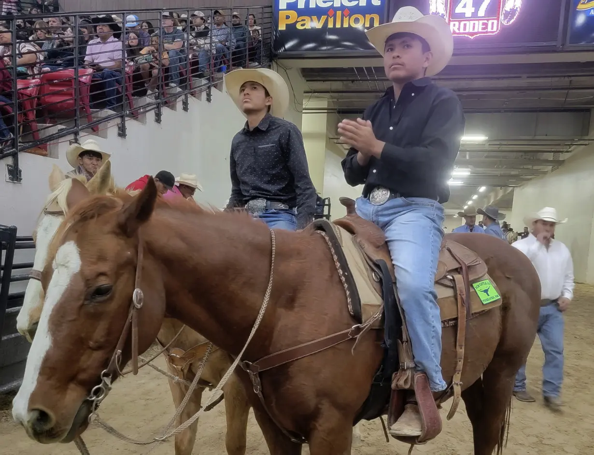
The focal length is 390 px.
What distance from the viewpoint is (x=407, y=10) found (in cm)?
210

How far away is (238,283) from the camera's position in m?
1.45

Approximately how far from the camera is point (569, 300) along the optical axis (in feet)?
14.0

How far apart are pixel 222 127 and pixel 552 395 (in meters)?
6.54

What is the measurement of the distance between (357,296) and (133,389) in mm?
3828

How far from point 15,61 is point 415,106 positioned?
3.86 meters

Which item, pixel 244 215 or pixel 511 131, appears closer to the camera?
pixel 244 215

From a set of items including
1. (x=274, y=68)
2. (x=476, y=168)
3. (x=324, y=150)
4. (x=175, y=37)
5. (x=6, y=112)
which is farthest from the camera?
(x=476, y=168)

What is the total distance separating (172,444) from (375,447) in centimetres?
174

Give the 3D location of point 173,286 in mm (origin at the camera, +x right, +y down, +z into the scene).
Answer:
(-428, 203, 1355)

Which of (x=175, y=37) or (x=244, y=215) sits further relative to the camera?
(x=175, y=37)

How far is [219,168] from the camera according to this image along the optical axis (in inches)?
299

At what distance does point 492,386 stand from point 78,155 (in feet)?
13.1

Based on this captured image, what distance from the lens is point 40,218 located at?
8.22ft

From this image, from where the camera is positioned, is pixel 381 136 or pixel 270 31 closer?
pixel 381 136

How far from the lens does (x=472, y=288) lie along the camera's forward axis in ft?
6.64

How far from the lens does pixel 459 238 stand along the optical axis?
2.45 m

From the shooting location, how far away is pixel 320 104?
504 inches

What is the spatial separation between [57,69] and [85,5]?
8.02 meters

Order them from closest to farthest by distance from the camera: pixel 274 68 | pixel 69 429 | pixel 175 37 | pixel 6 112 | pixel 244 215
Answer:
pixel 69 429
pixel 244 215
pixel 6 112
pixel 175 37
pixel 274 68

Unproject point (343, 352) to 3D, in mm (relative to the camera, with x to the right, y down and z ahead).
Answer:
(179, 485, 1524)

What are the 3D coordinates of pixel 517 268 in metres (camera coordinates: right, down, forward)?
(1.32, 0.24, 2.35)

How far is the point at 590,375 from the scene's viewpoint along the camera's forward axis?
520 cm
